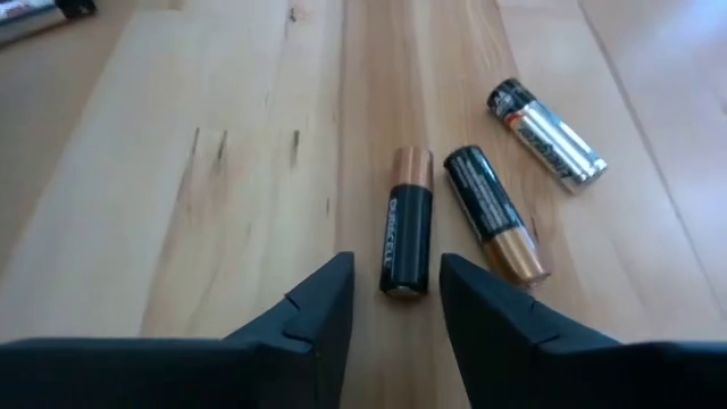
Between the black-and-copper battery located at <406, 223> and the black-and-silver battery located at <549, 132>, the lens is nearest to the black-and-copper battery.
The depth of the point at <384, 120> is 14.3 centimetres.
The distance between the lens and the point at <705, 314> is 11.2 centimetres.
The point at <709, 284> sits 11.7 centimetres from the camera.
For the point at <445, 182> versus the point at <257, 306>, closer to the camera is the point at <257, 306>.
The point at <28, 149> appears at a camera distance of 12.8 centimetres.
The depth of the point at <562, 142> is 12.7 centimetres.
The Euclidean distance from the point at <257, 306> to the black-and-copper battery located at <406, 223> measures 4.9 centimetres.
